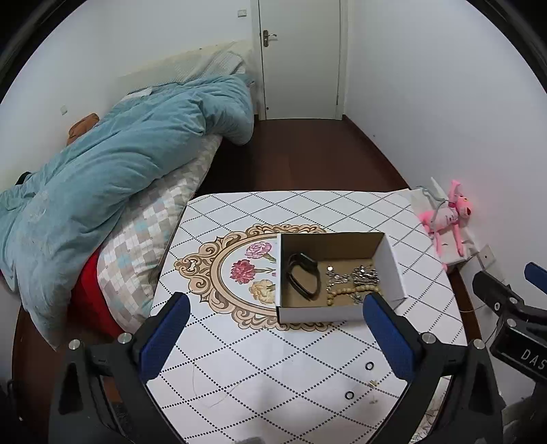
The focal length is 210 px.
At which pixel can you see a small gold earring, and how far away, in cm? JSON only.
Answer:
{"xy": [373, 383], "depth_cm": 21.5}

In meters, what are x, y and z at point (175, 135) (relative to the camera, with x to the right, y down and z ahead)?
(-0.263, -0.255, 0.467)

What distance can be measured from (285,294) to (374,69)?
1743 millimetres

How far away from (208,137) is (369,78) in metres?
1.439

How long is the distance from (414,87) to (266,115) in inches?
62.85

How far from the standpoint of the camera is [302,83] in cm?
173.5

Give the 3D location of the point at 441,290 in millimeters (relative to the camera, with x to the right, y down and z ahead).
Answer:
(317, 112, 296)

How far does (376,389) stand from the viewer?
0.682 feet

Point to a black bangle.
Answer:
(303, 277)

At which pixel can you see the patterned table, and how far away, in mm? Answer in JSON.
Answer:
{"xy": [260, 355], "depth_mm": 258}

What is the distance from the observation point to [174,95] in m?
0.922

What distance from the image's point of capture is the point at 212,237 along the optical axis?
1.328 ft

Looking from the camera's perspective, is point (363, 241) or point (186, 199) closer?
point (363, 241)

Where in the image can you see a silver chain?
[359, 275]

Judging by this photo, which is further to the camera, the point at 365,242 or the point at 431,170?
the point at 431,170

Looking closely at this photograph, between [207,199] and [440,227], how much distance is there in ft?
2.874

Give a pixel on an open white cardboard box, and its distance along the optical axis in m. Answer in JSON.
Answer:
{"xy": [390, 263], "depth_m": 0.286}

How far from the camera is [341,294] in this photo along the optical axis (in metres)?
0.315

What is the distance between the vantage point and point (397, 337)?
0.069 meters

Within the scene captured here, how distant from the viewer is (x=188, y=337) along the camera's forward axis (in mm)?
273

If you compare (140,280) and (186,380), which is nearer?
(186,380)

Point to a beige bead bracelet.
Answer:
[345, 291]

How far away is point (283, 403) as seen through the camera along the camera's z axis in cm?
20.9
